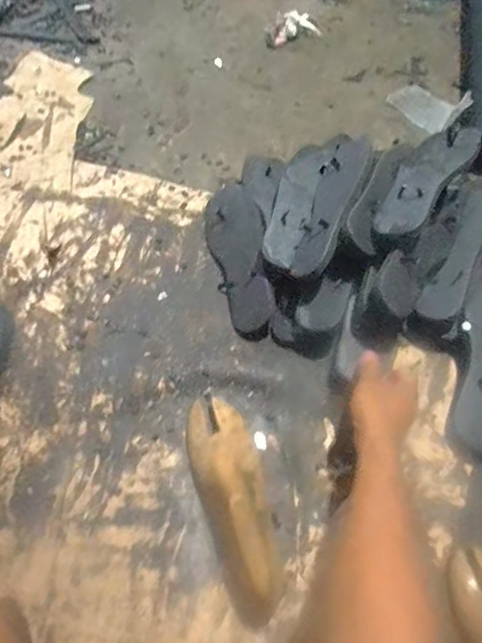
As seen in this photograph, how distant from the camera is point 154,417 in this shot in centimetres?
62.9

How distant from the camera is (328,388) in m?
0.641

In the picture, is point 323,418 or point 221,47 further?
point 221,47

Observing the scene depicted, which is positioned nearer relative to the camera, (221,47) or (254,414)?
(254,414)

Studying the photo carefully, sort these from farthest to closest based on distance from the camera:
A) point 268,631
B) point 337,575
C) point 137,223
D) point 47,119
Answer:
point 47,119 → point 137,223 → point 268,631 → point 337,575

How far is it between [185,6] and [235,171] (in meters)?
0.624

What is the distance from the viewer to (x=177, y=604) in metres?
0.515

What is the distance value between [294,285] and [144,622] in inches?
17.43

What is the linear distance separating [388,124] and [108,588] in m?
0.957

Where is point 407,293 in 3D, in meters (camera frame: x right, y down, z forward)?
(0.211, -0.035, 0.598)

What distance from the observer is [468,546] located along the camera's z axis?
1.746 feet

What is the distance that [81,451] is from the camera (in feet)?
1.948

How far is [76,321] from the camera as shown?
2.312 feet

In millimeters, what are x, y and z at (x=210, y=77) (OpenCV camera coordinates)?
(-66, -534, 1032)

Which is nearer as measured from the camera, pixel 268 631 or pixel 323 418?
pixel 268 631

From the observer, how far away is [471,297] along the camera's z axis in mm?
643

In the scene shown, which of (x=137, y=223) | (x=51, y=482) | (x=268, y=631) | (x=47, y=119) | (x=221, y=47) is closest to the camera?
(x=268, y=631)

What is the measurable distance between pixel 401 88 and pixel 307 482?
871 millimetres

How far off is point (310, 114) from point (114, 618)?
922 millimetres

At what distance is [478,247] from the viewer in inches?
26.32

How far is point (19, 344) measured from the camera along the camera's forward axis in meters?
0.670

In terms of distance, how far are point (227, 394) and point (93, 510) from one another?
216mm

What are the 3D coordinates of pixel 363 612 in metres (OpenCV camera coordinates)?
(0.086, 0.205, 0.333)
